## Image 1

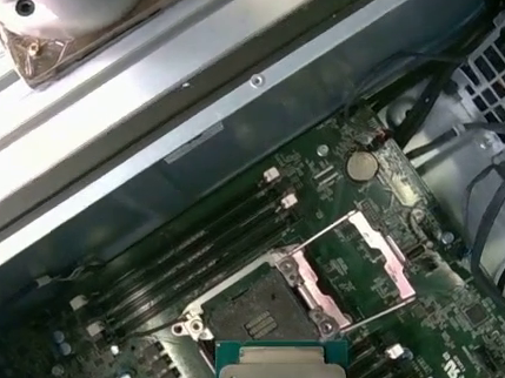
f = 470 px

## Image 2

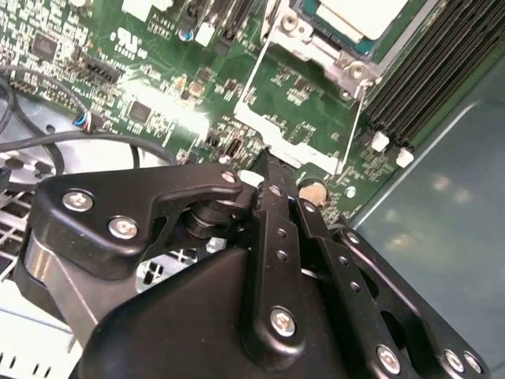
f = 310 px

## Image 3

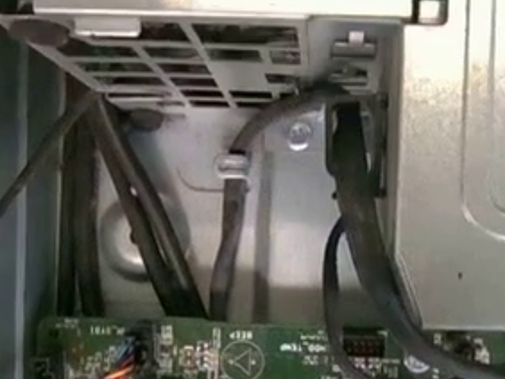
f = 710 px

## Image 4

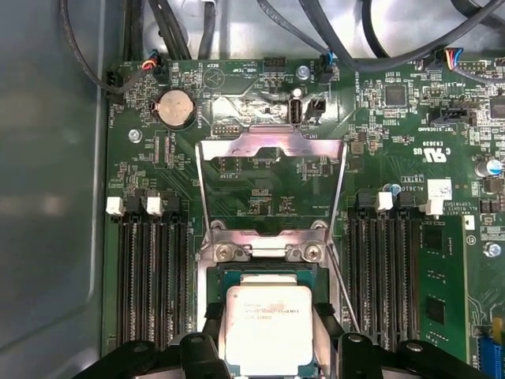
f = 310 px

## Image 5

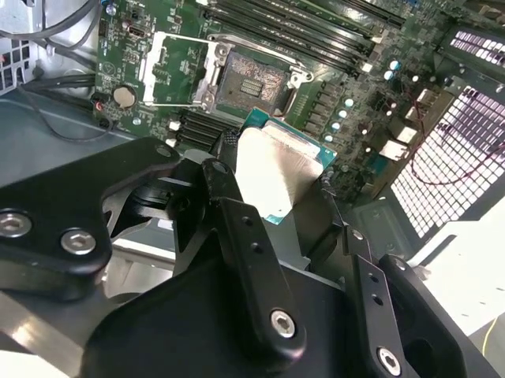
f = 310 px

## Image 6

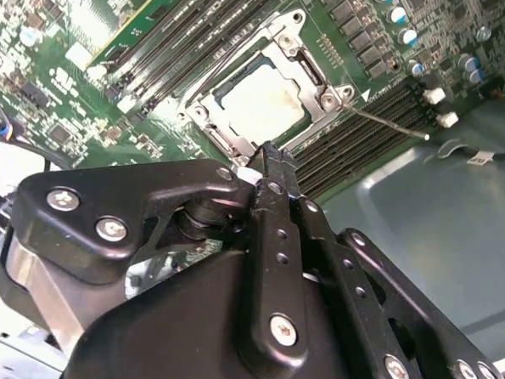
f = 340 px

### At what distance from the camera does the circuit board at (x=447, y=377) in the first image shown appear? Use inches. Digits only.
11.5

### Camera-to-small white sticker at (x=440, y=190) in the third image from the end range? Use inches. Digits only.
6.7

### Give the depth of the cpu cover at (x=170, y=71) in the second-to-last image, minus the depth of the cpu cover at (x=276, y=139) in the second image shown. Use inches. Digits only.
3.7

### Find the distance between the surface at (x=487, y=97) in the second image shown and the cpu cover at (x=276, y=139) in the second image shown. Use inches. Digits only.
4.8

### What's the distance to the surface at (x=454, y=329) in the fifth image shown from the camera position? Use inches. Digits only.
3.5

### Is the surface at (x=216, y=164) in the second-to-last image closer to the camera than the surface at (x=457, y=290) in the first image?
Yes

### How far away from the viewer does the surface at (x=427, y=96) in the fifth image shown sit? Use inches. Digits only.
11.2

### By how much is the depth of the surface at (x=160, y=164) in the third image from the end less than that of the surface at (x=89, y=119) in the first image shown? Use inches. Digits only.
6.9

